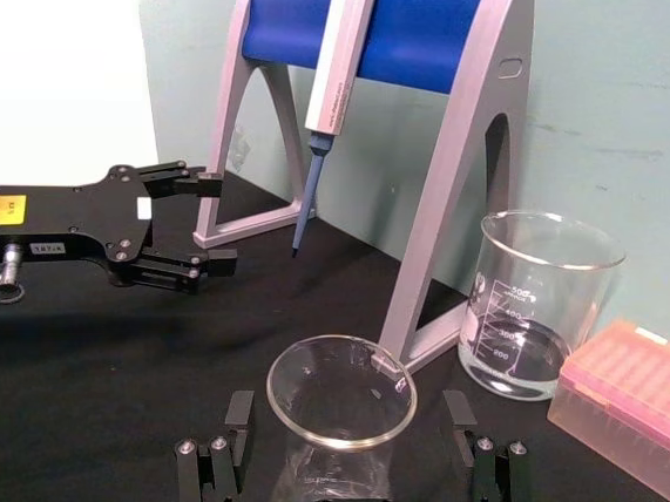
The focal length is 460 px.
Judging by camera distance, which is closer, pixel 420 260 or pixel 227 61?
pixel 420 260

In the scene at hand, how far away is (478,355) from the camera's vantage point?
0.345 meters

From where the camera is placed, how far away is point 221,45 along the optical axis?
70.0 cm

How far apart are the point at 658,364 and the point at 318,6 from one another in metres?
0.367

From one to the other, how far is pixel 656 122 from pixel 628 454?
0.217 metres

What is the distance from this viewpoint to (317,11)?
383 mm

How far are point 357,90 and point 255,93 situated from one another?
0.211m

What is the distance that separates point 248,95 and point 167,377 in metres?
0.467

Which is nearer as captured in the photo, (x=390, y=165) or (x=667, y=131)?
(x=667, y=131)

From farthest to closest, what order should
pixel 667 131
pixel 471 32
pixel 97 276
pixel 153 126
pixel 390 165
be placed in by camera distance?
pixel 153 126 → pixel 390 165 → pixel 97 276 → pixel 667 131 → pixel 471 32

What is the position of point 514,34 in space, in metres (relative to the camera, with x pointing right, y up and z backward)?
(0.108, 0.131, -0.281)

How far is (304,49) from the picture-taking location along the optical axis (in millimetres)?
398

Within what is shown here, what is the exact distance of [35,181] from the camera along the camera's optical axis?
0.903 metres

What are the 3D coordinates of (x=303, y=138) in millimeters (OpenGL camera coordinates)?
(-41, 143, -593)

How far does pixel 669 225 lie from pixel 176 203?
21.67 inches

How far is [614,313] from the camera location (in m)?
0.364

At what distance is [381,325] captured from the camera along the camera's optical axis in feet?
1.358

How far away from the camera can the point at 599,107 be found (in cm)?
33.5

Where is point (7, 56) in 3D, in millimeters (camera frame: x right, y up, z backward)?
(-576, 342, -800)

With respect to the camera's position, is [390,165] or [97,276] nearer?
[97,276]

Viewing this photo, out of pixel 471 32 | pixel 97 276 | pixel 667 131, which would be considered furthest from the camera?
pixel 97 276

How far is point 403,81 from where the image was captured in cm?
32.8

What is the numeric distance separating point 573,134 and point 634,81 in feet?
0.168
